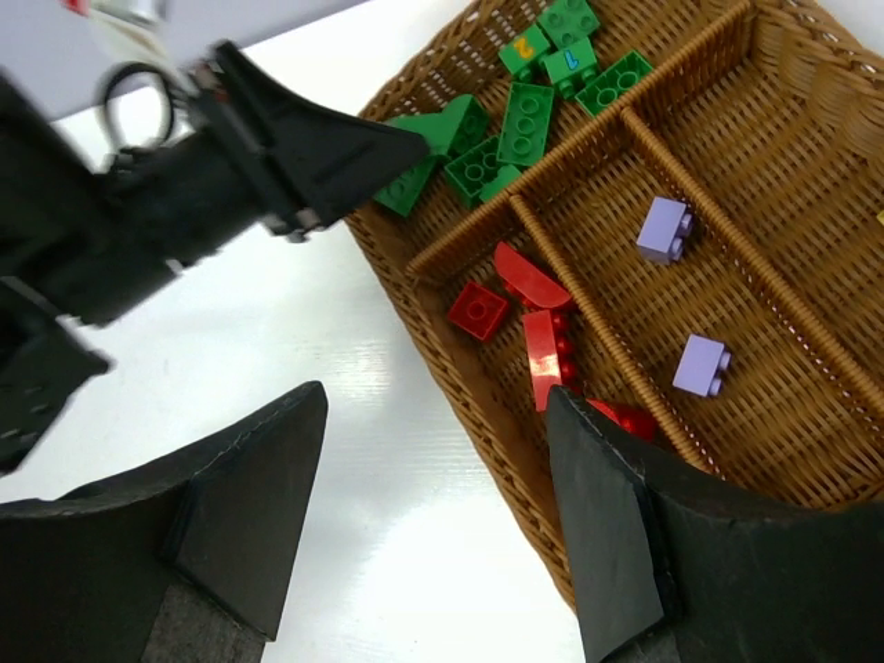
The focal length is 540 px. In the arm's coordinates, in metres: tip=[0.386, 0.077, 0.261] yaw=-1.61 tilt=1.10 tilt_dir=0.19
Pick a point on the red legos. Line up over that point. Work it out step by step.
Red legos: pixel (546, 347)
Where the gripper would land: (597, 413)
Gap right in the picture: about -0.023 m
Gap up in the picture: about 0.041 m
Picture right, in the arm's axes = (cos(yaw), sin(yaw)) = (cos(-1.61), sin(-1.61)) = (-0.039, -0.999)
Picture up, in the arm's axes = (-sin(yaw), cos(yaw)) = (0.999, -0.039)
Move = gap right * picture right + gap up * picture up = -0.023 * (-0.039, -0.999) + 0.041 * (0.999, -0.039) = (0.042, 0.021) m
Goal = tip + move = (0.386, 0.077) + (0.042, 0.021) = (0.428, 0.098) m
Length of the move = sqrt(0.042^2 + 0.021^2) = 0.047 m
Already lined up (within 0.02 m)? 0.047 >= 0.02, so no
